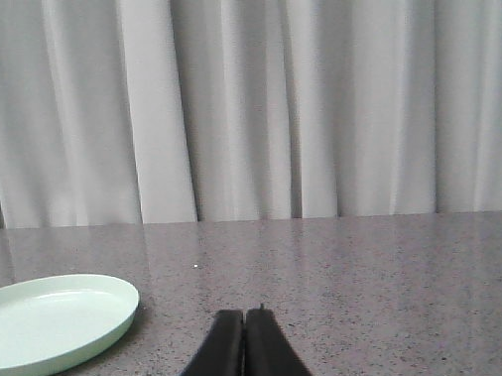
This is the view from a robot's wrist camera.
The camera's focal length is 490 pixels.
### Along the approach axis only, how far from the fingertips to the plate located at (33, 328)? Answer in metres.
0.290 metres

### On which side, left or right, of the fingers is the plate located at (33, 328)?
left

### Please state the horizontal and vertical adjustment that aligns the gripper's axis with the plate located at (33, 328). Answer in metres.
left by 0.192 metres and down by 0.188 metres

